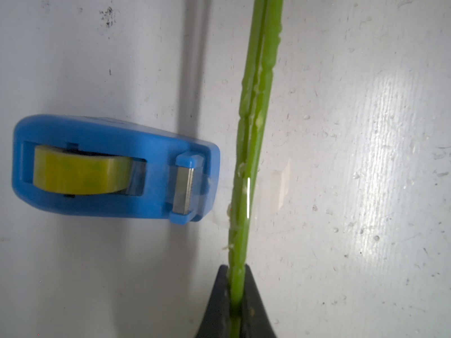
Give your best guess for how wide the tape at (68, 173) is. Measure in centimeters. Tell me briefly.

Something like 2.0 centimeters.

